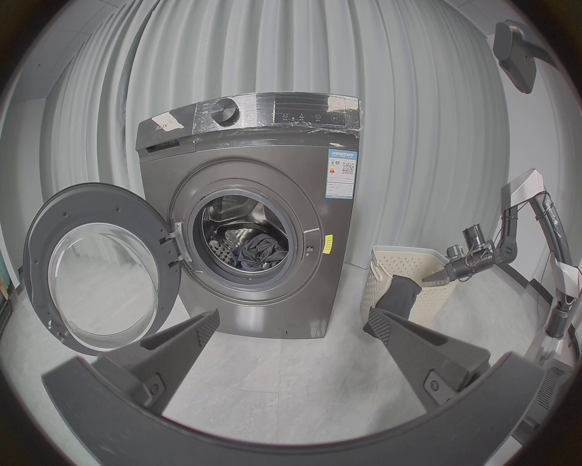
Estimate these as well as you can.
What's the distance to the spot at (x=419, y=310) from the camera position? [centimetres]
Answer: 49.7 cm
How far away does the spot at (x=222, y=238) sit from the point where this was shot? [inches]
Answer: 30.0 in
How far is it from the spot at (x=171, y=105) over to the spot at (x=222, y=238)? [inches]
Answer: 34.7 in
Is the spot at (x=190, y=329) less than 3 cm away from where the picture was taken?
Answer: No
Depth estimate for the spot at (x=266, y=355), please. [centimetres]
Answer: 53.9 cm
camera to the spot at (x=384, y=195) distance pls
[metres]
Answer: 0.855 m
